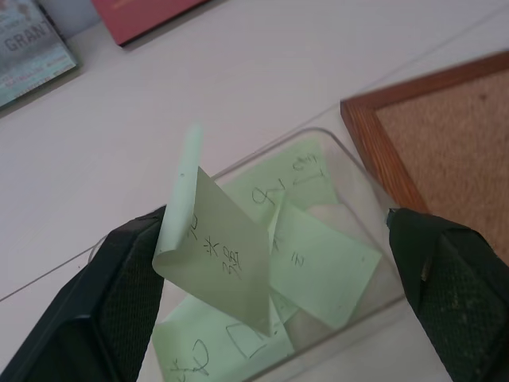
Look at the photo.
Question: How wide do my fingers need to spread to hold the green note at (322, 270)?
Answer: 5.7 centimeters.

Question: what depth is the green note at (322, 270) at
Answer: 18.1 centimeters.

